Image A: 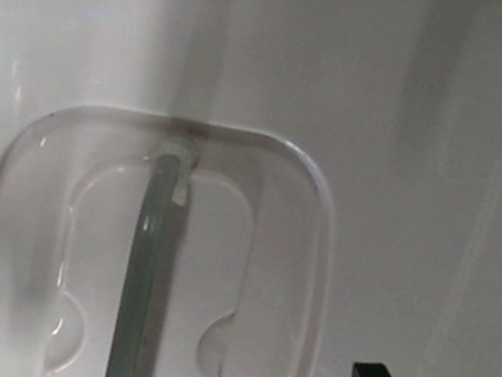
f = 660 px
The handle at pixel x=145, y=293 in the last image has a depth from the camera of 0.189 m.
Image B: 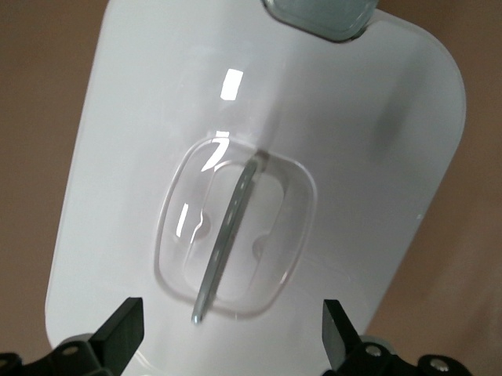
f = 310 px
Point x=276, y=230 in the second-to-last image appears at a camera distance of 0.197 m.
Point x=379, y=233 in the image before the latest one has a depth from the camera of 0.204 m.
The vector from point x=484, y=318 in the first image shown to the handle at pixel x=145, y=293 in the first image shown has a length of 0.113 m.
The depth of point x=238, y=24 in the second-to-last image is 0.174 m.
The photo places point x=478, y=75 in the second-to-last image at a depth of 0.194 m.
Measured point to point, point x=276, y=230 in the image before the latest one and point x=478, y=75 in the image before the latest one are 0.075 m apart.
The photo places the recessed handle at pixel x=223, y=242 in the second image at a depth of 0.246 m.
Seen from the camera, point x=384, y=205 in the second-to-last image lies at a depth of 0.201 m.
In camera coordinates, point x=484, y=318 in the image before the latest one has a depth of 0.225 m.
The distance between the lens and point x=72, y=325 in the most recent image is 0.219 m.
